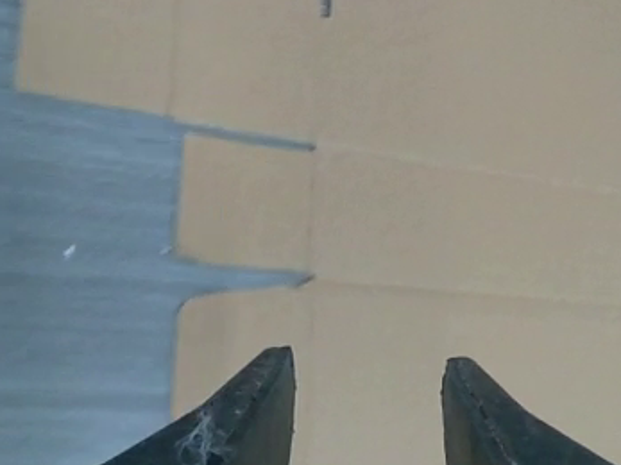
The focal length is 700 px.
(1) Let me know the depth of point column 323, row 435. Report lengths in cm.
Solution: ~30.5 cm
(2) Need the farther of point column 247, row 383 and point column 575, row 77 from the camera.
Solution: Point column 575, row 77
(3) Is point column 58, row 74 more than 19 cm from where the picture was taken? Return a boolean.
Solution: True
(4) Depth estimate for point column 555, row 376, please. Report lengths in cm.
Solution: ~34.6 cm
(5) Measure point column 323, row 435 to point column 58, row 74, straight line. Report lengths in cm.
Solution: ~18.5 cm
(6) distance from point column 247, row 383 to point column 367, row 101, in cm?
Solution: ~22.8 cm
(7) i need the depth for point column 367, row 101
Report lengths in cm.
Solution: ~33.0 cm
